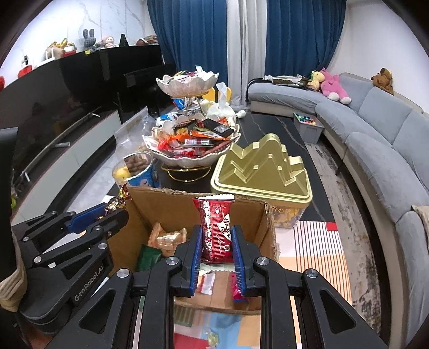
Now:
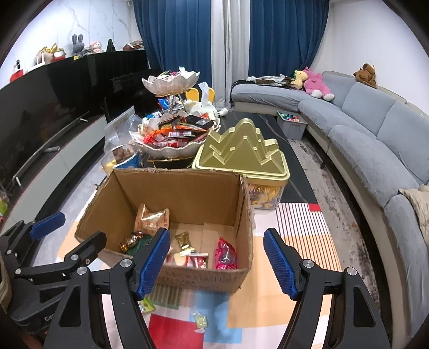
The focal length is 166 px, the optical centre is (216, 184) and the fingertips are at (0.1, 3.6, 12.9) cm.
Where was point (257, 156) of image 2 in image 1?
[282, 177]
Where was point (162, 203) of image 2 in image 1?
[178, 223]
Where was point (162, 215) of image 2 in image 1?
[179, 235]
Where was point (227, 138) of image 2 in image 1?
[250, 154]
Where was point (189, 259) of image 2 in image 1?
[205, 280]
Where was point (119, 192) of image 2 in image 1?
[133, 209]
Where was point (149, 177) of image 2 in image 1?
[165, 198]
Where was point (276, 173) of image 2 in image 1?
[299, 195]
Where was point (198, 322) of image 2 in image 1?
[210, 341]
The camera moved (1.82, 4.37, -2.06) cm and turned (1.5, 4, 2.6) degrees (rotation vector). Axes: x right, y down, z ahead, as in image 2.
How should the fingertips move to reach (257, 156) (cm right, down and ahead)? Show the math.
In image 1: (282, 177)
Lens distortion: small
Corrected for the turn = (282, 177) rotated by (-1.5, -4, -2.6) degrees = (269, 179)
Disparity in y = 179 - 156 = 23 px
Pixels from centre = 179 - 184 = -5 px
Depth = (focal length * move down - pixels from centre * move ahead) / disparity = (166 * 4.37 - (-5) * (-2.06)) / 23 = (725.42 - 10.3) / 23 = 715.12 / 23 = 31.1 cm
Right of the camera ≈ 7.9 cm
Down from the camera ≈ -5.4 cm
From the fingertips = (right, down, depth) - fingertips = (7.9, -5.4, 31.1) - (0.1, 3.6, 12.9) = (7.8, -9.0, 18.2) cm
Between the fingers? no
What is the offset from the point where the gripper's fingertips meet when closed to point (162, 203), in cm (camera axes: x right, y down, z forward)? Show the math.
In image 1: (178, 223)
Lens distortion: small
Corrected for the turn = (178, 223) rotated by (-1.5, -4, -2.6) degrees = (167, 230)
Disparity in y = 230 - 203 = 27 px
Pixels from centre = 230 - 184 = 46 px
Depth = (focal length * move down - pixels from centre * move ahead) / disparity = (166 * 4.37 - 46 * (-2.06)) / 27 = (725.42 - (-94.76)) / 27 = 820.18 / 27 = 30.4 cm
Right of the camera ≈ -10.5 cm
Down from the camera ≈ 3.5 cm
From the fingertips = (right, down, depth) - fingertips = (-10.5, 3.5, 30.4) - (0.1, 3.6, 12.9) = (-10.6, -0.1, 17.5) cm
Between the fingers? no
